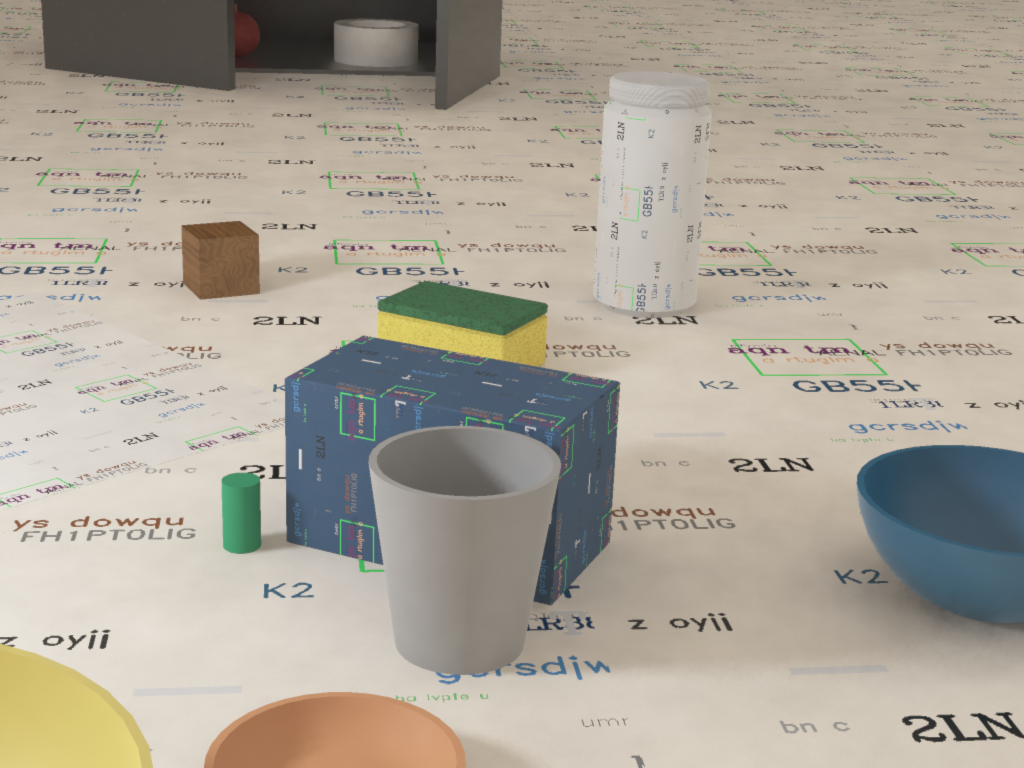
Prompt: the depth at the sponge seen at column 466, row 322? I need it in centimeters.
Response: 89

Prompt: the depth at the jar seen at column 652, row 193? I need it in centimeters.
Response: 100

Prompt: the depth at the point at column 35, row 666? I need it in centimeters.
Response: 47

Prompt: the depth at the cube seen at column 220, row 259? I need it in centimeters.
Response: 103

